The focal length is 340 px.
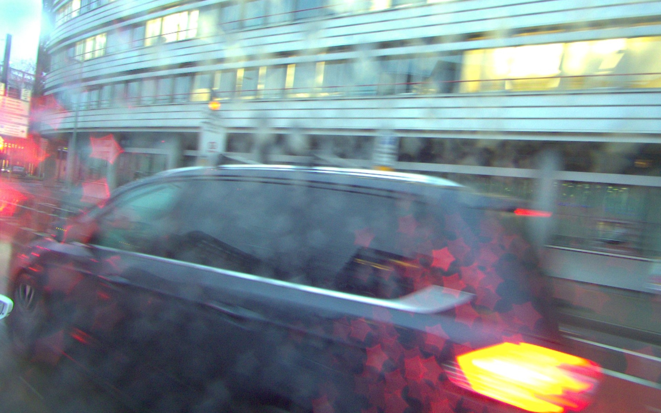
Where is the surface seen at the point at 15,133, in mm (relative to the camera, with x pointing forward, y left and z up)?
(27333, 25467, 6368)

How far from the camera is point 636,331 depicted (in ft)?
21.9

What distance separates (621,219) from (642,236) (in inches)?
28.5

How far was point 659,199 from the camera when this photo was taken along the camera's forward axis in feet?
34.0

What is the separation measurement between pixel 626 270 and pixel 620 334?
4.92 meters

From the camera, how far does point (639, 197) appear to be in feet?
35.7

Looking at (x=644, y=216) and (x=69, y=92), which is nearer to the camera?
(x=644, y=216)

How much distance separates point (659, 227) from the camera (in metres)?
10.5

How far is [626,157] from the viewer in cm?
1087

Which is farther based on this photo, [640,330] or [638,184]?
[638,184]

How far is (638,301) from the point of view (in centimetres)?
929

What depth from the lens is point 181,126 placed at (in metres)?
13.6

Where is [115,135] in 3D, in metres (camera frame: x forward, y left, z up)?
(21.65, 13.82, 4.96)

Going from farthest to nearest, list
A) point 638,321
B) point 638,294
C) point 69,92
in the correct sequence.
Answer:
point 69,92 > point 638,294 > point 638,321

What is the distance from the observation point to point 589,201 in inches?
449

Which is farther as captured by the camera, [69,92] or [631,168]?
[69,92]

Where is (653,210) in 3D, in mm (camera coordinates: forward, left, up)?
(10706, -10136, 167)

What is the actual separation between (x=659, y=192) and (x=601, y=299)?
3619 millimetres

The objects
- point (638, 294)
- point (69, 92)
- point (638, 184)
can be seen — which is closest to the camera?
point (638, 294)

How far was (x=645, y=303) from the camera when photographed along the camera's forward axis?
9.14 metres

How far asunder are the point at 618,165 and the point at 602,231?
6.90 ft

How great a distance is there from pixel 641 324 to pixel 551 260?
8.28 meters

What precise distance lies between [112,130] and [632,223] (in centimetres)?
2590
